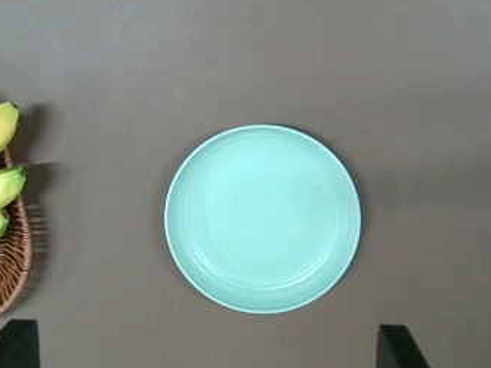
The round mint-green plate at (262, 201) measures 199mm across.
